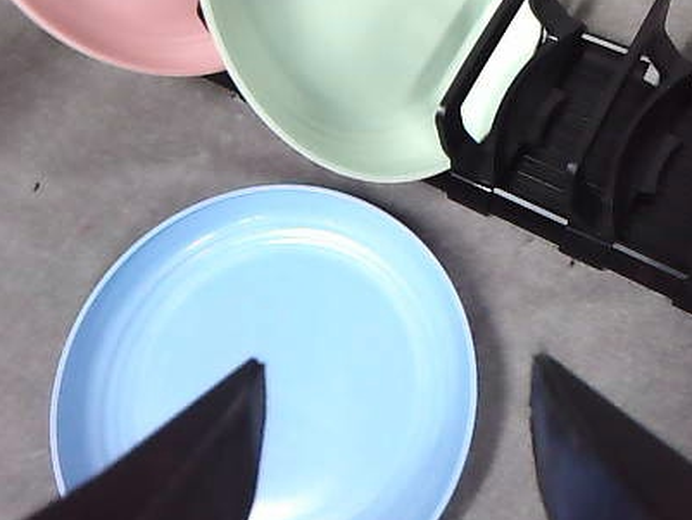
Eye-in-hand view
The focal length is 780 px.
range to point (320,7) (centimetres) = 36.5
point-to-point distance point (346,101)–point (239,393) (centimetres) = 28.3
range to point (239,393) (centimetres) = 11.0
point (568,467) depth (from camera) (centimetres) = 10.0
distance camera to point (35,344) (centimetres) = 42.5
